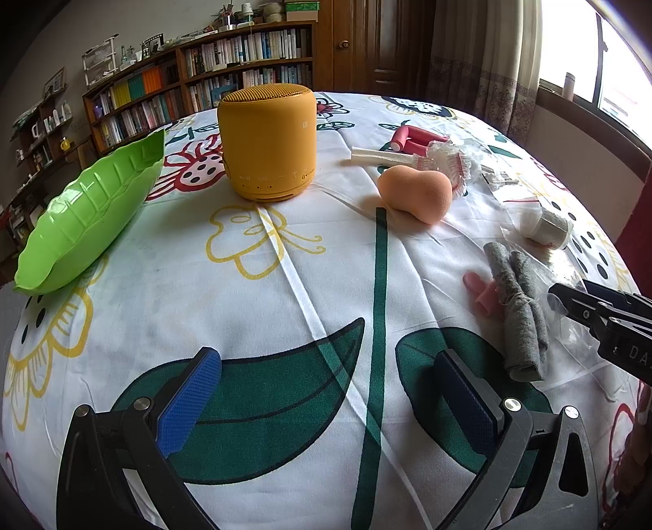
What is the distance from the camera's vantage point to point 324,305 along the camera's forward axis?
12.8 cm

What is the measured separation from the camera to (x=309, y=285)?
13.5 cm

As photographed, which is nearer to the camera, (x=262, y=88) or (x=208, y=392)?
(x=208, y=392)

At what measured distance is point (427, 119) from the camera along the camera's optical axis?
1.165 feet

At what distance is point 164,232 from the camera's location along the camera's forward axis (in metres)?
0.164

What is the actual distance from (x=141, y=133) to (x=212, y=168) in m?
1.664

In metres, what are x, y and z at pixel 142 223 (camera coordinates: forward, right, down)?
(0.173, -0.162, -0.047)

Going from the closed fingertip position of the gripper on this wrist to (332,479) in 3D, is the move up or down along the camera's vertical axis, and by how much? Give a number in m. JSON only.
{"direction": "down", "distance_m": 0.046}

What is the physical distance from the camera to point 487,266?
0.146 meters

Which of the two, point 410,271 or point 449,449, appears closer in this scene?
point 449,449

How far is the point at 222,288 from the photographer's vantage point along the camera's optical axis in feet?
0.434

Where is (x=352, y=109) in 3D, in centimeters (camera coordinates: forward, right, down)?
(35.9, 4.3, -28.6)

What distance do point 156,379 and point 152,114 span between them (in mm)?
1822

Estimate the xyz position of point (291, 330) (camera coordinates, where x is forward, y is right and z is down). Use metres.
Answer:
(0.119, -0.017, 0.026)

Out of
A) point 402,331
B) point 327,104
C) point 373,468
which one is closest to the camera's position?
point 373,468

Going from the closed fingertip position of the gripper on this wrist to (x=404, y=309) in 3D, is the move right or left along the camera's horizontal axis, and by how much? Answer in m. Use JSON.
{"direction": "right", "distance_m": 0.041}

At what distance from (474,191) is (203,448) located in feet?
0.920

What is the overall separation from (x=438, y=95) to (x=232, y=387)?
1832mm

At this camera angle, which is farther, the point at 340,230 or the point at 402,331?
the point at 340,230

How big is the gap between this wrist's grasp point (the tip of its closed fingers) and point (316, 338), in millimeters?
16

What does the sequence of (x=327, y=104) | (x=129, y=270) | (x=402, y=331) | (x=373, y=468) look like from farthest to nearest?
(x=327, y=104) > (x=129, y=270) > (x=402, y=331) > (x=373, y=468)

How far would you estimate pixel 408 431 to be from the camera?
8.8 cm

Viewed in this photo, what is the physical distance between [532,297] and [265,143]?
181 mm

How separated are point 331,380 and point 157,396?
7.3 cm

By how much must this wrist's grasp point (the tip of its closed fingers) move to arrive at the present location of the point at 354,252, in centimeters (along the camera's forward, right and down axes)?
(2.0, 1.7, -4.9)

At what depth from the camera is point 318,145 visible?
9.73 inches

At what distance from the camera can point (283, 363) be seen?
0.356 feet
